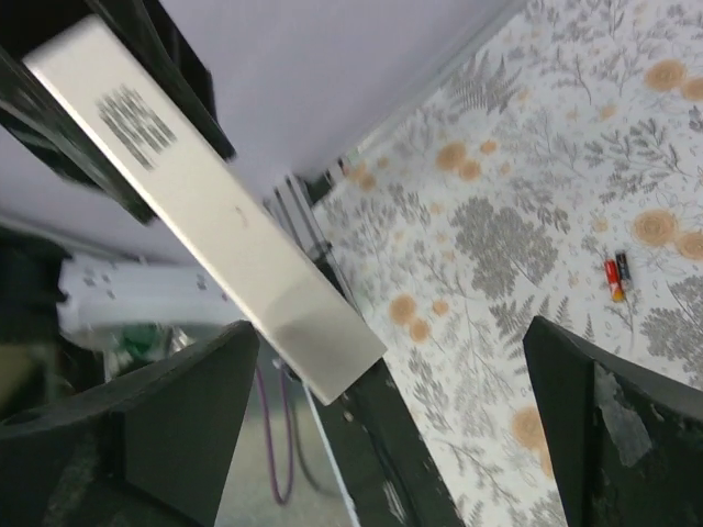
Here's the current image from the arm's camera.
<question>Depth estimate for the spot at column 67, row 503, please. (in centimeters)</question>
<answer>I'd say 6.7 centimeters.</answer>
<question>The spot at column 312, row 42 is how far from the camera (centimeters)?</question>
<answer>70.0 centimeters.</answer>
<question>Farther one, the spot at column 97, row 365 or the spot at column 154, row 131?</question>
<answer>It's the spot at column 97, row 365.</answer>
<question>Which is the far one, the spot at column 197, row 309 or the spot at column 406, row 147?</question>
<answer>That's the spot at column 406, row 147.</answer>
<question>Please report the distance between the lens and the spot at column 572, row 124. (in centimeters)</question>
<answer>It's roughly 54.7 centimeters from the lens.</answer>
